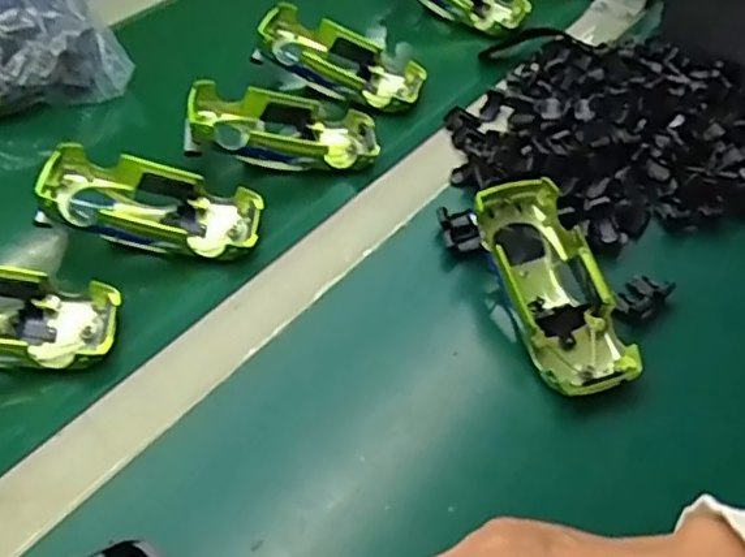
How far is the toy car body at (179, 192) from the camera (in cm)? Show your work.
Edges: (36, 178), (259, 236)
Actual span ≈ 14.8 cm
Span in the image = √((259 - 36)² + (236 - 178)²) = 230 px
Focal length ≈ 750 px
Distance = focal length × actual span / span in the image = 750 × 14.8 / 230 = 48.3 cm
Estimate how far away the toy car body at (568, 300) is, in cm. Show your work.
Edges: (503, 185), (603, 392)
Actual span ≈ 13.4 cm
Span in the image = √((603 - 503)² + (392 - 185)²) = 230 px
Distance = focal length × actual span / span in the image = 750 × 13.4 / 230 = 43.7 cm
